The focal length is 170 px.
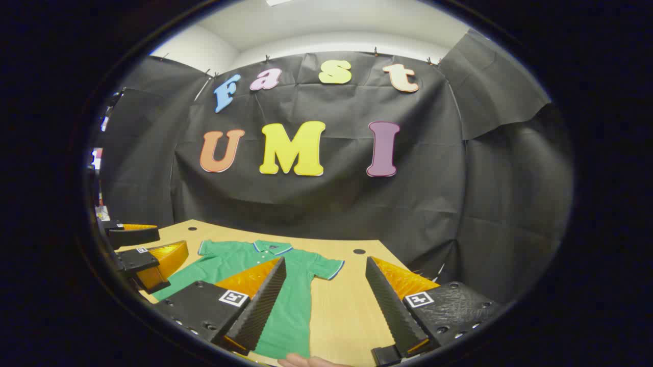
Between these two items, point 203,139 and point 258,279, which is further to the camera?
point 203,139

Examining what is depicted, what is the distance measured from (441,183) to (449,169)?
0.098m

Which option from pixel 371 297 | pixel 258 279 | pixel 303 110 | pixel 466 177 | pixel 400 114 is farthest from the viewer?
pixel 303 110

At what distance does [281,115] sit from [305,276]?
0.887 metres

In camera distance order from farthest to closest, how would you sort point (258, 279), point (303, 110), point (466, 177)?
point (303, 110) → point (466, 177) → point (258, 279)

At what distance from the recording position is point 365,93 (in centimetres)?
76.1

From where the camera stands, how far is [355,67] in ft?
2.503

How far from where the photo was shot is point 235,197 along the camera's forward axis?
0.827 m

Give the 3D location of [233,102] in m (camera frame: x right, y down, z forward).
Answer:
(-0.655, -0.674, 0.837)

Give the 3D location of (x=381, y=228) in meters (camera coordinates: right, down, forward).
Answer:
(0.282, 0.241, 0.805)

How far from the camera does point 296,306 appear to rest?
0.292 meters

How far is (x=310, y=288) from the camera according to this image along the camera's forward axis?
0.381 meters

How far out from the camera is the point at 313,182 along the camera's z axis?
807 millimetres

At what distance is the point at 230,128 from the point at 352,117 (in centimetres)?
74.9

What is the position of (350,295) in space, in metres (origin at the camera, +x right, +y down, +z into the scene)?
(0.061, 0.334, 0.354)

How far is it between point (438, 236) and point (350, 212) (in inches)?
19.00

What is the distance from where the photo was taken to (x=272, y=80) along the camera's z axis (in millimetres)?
815

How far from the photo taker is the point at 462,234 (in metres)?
0.530

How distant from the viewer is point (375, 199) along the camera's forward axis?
79.7 centimetres

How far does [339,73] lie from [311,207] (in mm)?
944

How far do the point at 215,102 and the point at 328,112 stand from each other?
894 mm

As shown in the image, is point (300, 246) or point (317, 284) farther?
point (300, 246)
